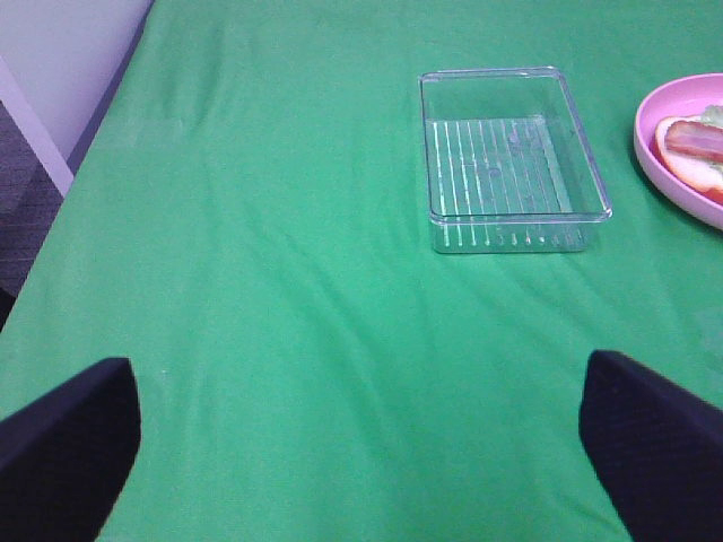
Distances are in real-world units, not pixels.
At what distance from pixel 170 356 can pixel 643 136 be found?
0.440 metres

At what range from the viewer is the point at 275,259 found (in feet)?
1.500

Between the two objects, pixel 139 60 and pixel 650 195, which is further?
pixel 139 60

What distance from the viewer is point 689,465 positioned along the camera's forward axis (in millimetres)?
87

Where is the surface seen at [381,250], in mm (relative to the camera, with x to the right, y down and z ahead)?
(18, 3, 458)

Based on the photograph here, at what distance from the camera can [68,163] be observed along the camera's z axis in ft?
2.002

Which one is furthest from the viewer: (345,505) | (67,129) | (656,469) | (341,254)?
(67,129)

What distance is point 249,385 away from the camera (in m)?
0.387

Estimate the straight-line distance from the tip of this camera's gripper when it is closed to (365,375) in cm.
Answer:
27.3

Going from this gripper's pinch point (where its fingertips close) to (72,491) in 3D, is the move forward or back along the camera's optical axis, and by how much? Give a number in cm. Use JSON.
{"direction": "back", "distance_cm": 2.6}

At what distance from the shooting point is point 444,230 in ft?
1.474

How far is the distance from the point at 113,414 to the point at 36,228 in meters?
1.699

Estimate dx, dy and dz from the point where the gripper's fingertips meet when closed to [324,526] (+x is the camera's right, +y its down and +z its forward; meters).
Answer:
(-0.020, 0.132, 0.208)

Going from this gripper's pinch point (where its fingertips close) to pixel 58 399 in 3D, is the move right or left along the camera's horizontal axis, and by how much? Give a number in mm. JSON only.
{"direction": "left", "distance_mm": 51}

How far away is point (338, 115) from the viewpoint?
576mm

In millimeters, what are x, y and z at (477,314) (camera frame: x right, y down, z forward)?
(88, 51, 415)

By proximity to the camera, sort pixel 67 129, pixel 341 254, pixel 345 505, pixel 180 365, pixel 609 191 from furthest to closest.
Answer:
pixel 67 129 > pixel 609 191 > pixel 341 254 > pixel 180 365 > pixel 345 505

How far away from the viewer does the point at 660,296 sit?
419 millimetres

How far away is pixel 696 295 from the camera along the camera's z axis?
1.374 feet

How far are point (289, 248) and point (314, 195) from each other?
6.4cm

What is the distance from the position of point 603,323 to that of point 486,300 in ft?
0.275

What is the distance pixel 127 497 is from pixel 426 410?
0.635 feet

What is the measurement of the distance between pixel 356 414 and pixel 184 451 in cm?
11.2

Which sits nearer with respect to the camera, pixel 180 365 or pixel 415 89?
pixel 180 365

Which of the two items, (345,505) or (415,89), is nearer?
(345,505)

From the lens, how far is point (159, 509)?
339mm

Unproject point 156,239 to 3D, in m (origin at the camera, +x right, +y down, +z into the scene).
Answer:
(-0.173, -0.005, 0.477)
